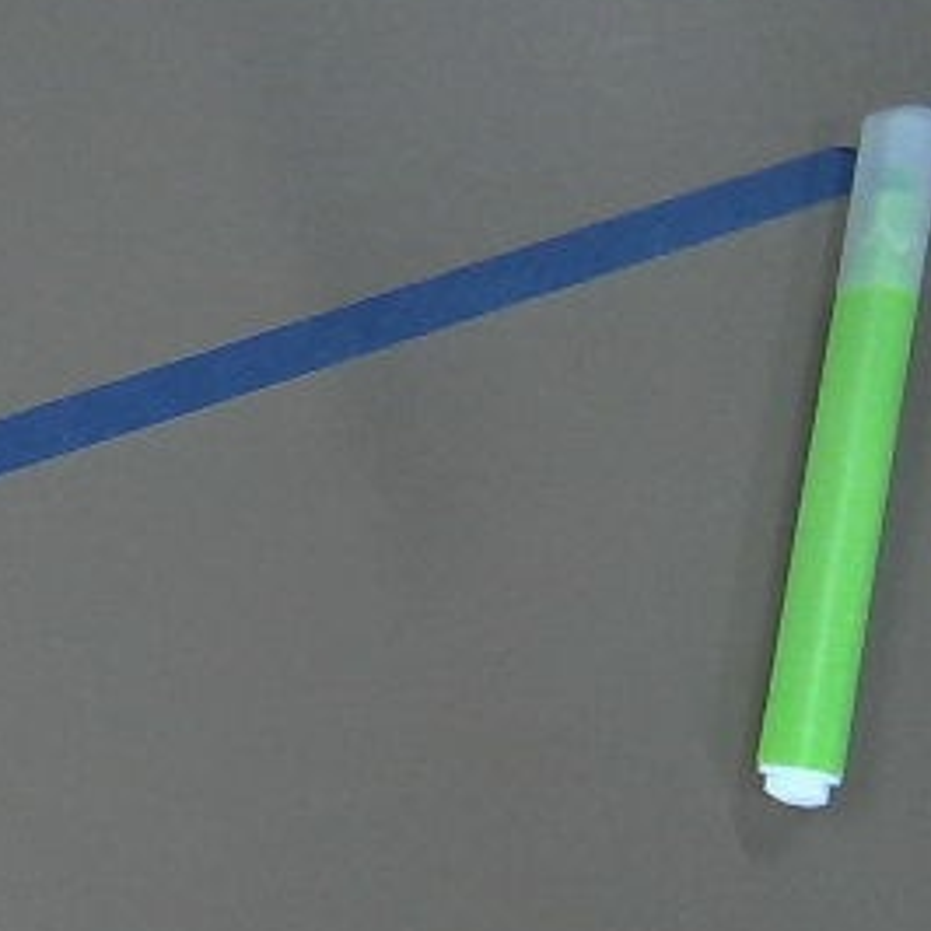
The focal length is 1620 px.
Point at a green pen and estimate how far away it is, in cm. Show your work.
Position in the image: (901, 145)
Edge pixels: (794, 802), (910, 108)
Span in the image = √((910 − 794)² + (802 − 108)²) = 704 px
Actual span ≈ 13.5 cm
Depth = focal length × actual span / span in the image = 1620 × 13.5 / 704 = 31.1 cm
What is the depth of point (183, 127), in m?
0.308
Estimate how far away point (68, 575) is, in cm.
30.2
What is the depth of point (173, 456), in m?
0.305
